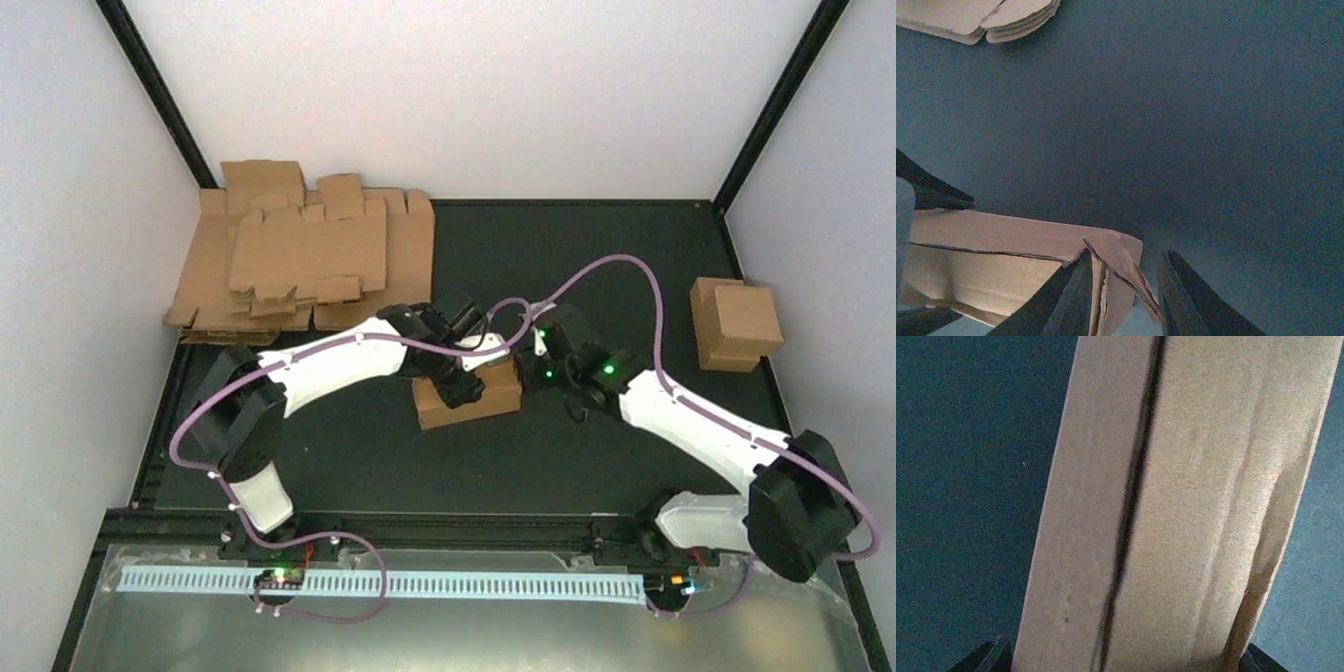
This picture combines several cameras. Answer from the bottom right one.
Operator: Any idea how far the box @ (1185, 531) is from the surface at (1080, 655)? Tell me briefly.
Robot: Looks like 1.2 inches.
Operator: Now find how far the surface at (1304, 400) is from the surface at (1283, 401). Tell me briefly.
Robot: Close to 0.2 inches.
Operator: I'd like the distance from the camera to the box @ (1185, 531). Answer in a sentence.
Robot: I'd estimate 3.0 inches.
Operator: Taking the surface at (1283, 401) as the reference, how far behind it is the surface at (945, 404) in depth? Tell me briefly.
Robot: Roughly 3.4 inches.
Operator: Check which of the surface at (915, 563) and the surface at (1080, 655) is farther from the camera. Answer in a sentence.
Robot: It would be the surface at (915, 563).
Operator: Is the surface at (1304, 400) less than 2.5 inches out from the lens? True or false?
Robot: False
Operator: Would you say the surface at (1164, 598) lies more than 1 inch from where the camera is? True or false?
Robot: True
